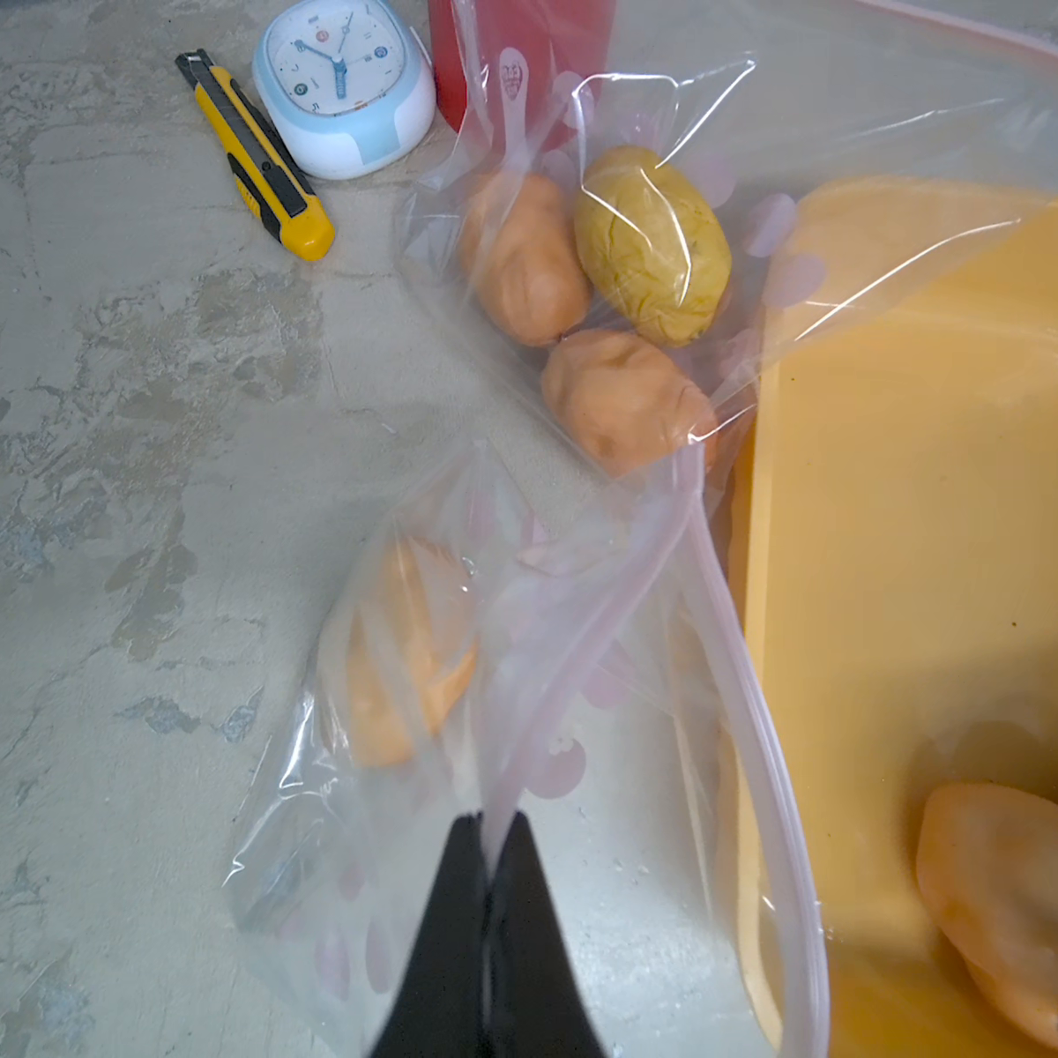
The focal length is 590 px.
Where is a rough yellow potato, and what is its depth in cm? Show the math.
Pixel: (649, 233)
Edge pixels: (585, 177), (717, 309)
Size in pixels = √((717 - 585)² + (309 - 177)²) = 187 px
Physical size ≈ 8.2 cm
Distance = focal length · physical size / size in pixels = 590 · 8.2 / 187 = 25.9 cm
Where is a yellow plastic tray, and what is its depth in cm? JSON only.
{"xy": [1048, 548], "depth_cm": 30.7}
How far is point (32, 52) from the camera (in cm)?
39.1
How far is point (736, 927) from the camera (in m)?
0.210
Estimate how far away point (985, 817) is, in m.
0.244
